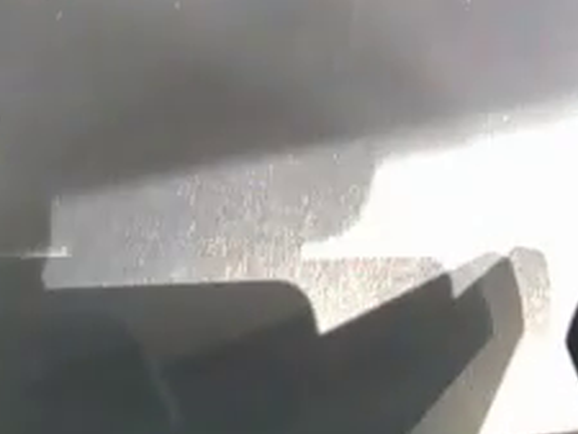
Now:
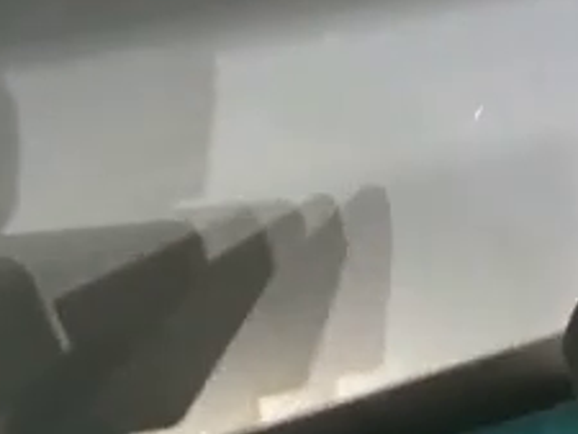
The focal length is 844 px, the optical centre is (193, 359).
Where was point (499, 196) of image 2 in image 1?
out of view
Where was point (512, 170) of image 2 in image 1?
out of view
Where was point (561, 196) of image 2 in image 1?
out of view
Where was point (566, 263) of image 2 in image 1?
out of view
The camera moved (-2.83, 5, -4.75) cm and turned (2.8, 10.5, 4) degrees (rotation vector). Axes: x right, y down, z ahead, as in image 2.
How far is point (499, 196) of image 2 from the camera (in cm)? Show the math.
In image 1: out of view, so can't triangulate
Estimated depth ≈ 20.6 cm
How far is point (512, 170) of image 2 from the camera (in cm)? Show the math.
In image 1: out of view, so can't triangulate
Estimated depth ≈ 20.7 cm
